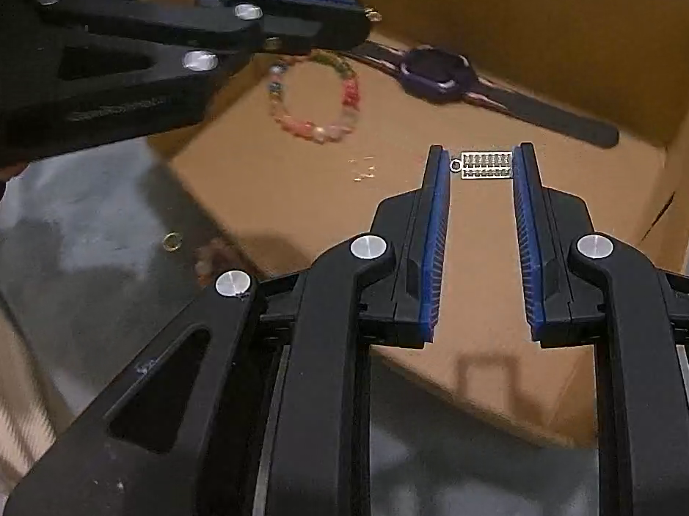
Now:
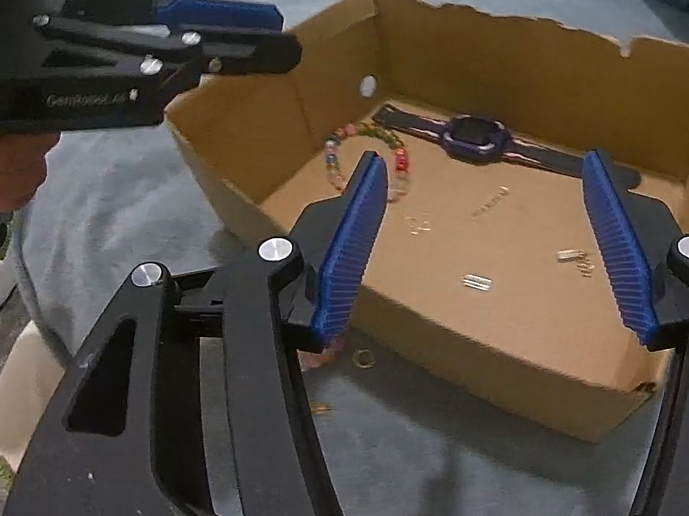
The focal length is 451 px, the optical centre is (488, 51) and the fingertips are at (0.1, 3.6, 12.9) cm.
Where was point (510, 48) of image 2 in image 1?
out of view
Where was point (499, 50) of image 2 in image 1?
out of view
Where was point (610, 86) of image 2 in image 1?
[593, 28]
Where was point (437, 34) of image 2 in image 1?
out of view
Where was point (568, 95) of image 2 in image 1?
[544, 33]
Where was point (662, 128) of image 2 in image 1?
[650, 83]
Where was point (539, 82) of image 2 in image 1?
[513, 15]
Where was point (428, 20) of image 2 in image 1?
out of view
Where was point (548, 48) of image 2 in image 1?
out of view
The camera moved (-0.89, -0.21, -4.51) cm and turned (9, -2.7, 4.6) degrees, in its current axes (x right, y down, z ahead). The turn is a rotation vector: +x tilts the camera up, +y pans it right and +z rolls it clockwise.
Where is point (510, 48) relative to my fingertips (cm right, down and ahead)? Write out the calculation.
In image 1: out of view, so can't triangulate
Depth by eye ≈ 33.7 cm
Right of the camera = (x − centre x) × depth ÷ focal length = (510 − 488) × 33.7 ÷ 451 = 1.6 cm
Down from the camera = (y − centre y) × depth ÷ focal length = (48 − 51) × 33.7 ÷ 451 = -0.2 cm
Offset = (right, down, depth) − fingertips = (1.6, -0.2, 33.7) − (0.1, 3.6, 12.9) = (1.5, -3.8, 20.8) cm
Would closing now pinch that exact spot? no
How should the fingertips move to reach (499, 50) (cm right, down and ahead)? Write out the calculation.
In image 1: out of view, so can't triangulate
Depth by eye ≈ 34.3 cm
Right of the camera = (x − centre x) × depth ÷ focal length = (499 − 488) × 34.3 ÷ 451 = 0.8 cm
Down from the camera = (y − centre y) × depth ÷ focal length = (50 − 51) × 34.3 ÷ 451 = -0.1 cm
Offset = (right, down, depth) − fingertips = (0.8, -0.1, 34.3) − (0.1, 3.6, 12.9) = (0.7, -3.7, 21.4) cm
Would closing now pinch that exact spot? no
